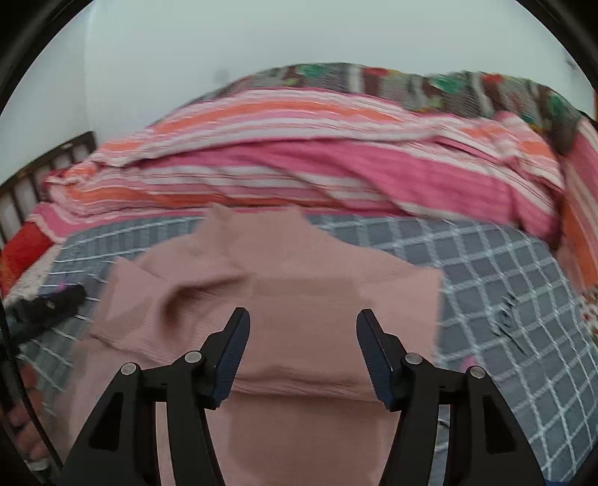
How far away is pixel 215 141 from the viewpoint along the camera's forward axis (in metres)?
0.31

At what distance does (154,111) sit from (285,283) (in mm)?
750

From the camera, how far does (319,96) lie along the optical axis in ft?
1.05

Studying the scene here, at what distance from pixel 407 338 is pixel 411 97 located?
1.397 ft

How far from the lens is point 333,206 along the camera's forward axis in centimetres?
33.4

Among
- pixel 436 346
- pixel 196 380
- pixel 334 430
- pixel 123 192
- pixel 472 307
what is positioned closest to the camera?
pixel 196 380

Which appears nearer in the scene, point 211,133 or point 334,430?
point 334,430

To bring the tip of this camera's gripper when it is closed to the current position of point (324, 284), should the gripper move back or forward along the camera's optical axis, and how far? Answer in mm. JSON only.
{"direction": "forward", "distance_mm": 105}

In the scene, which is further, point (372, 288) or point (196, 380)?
point (372, 288)

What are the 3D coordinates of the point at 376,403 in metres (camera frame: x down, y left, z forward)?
(0.107, -0.053, 0.136)

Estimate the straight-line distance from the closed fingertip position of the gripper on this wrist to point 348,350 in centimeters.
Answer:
7.5

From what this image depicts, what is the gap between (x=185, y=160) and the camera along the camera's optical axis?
0.34 m

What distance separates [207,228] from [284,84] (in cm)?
31.0

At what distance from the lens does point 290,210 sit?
29.4 cm

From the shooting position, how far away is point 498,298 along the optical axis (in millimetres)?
192

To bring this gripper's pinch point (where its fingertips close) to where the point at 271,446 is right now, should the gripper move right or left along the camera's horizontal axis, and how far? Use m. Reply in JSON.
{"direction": "left", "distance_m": 0.022}

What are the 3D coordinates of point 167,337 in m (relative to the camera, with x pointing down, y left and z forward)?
(0.084, 0.138, 0.195)

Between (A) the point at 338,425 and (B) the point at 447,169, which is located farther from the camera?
(B) the point at 447,169

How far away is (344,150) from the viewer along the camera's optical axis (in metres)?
0.29

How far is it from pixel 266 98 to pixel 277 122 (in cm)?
8.4

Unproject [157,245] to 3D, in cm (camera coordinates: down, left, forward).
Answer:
(-1.5, 22.4, 30.4)

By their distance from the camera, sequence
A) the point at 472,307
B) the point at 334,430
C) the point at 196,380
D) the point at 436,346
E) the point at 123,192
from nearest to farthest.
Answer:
1. the point at 196,380
2. the point at 334,430
3. the point at 436,346
4. the point at 472,307
5. the point at 123,192

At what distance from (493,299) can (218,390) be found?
277 mm

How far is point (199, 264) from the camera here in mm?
274

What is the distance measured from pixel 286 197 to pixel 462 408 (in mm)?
333

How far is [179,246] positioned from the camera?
0.29 metres

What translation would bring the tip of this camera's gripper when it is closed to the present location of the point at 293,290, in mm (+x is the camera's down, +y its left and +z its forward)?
(0, 11, 103)
